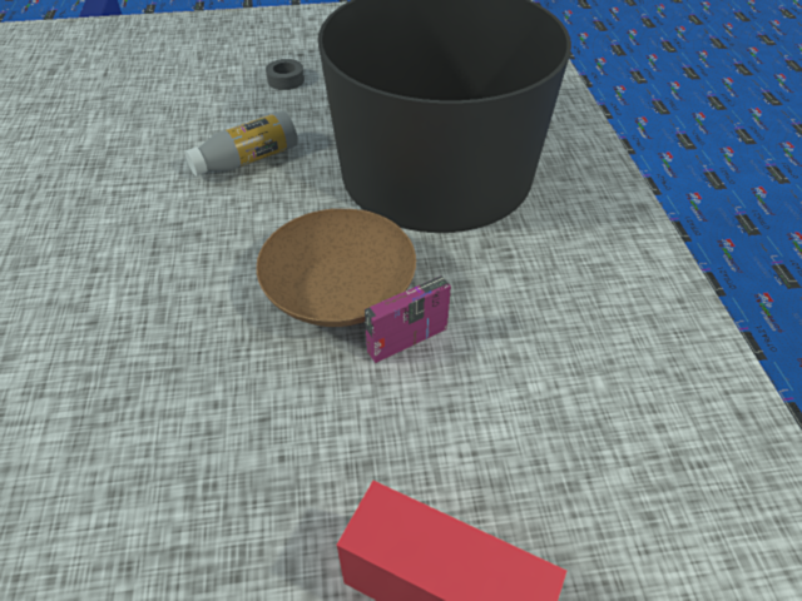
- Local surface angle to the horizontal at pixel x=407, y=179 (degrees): 86°
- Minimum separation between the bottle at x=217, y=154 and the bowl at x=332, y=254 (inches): 6.1in
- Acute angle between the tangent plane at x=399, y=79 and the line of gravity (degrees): 4°
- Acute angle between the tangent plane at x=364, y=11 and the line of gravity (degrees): 4°
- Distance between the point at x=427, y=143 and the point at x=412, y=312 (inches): 6.4in
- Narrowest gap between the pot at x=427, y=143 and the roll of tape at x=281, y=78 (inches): 5.8in
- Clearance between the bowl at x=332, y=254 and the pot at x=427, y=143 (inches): 1.3in
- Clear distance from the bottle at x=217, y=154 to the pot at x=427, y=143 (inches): 2.1in
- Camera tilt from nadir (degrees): 42°
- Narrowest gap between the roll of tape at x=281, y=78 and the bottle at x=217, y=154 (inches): 4.3in
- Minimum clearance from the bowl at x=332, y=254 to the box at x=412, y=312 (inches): 0.2in
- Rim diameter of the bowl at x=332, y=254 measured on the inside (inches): 5.8in
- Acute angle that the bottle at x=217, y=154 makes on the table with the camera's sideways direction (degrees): 34°
